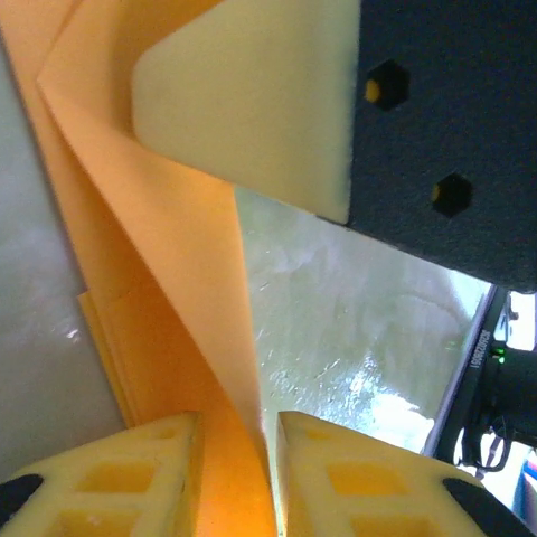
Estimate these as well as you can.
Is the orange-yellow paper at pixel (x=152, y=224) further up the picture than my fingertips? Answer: Yes.
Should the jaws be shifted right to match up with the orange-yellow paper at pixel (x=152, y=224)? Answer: no
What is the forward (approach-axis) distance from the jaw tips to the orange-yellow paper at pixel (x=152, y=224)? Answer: That'd be 0.5 inches.
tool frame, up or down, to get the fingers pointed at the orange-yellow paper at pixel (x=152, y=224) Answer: Move up.
